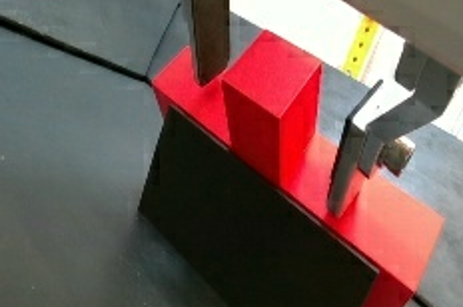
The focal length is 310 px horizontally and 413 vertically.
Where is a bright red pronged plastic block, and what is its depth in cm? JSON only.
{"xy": [272, 92], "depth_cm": 12.2}
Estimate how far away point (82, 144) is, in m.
0.206
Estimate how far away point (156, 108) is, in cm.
40.1
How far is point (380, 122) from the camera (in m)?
0.100
